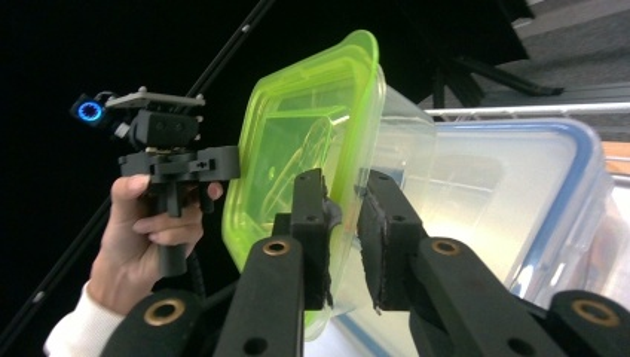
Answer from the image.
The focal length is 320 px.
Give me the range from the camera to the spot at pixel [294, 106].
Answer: 18.5 centimetres
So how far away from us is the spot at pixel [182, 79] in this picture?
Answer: 104.4 centimetres
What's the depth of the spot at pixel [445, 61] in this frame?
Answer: 131.5 centimetres
